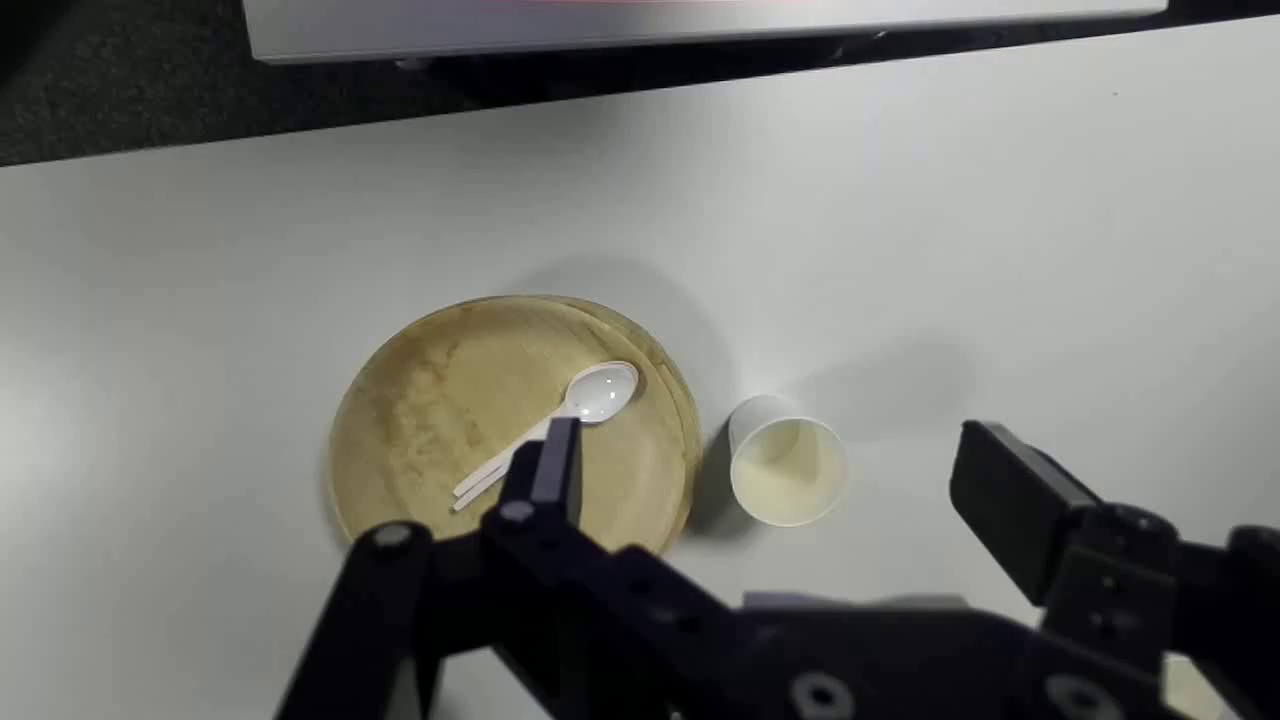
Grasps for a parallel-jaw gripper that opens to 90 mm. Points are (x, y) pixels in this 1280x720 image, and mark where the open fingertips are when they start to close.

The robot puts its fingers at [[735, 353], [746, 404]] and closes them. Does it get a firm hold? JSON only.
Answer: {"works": false, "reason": "finger_hits_object"}

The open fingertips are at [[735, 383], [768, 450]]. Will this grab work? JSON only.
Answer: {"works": true}

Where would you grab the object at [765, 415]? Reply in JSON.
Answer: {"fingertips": [[751, 392], [762, 440]]}

